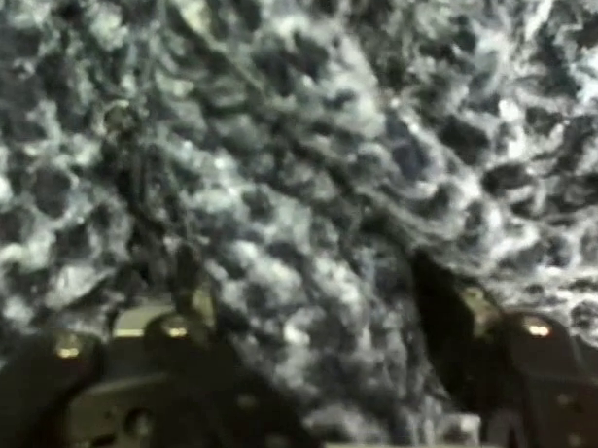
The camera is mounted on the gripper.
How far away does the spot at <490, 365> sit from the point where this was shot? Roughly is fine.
about 5 inches
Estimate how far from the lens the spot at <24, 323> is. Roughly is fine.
about 6 inches
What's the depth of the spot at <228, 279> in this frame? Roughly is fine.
about 5 inches
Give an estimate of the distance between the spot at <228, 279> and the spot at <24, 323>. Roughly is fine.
about 2 inches
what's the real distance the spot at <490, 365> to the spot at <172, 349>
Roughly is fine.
about 2 inches
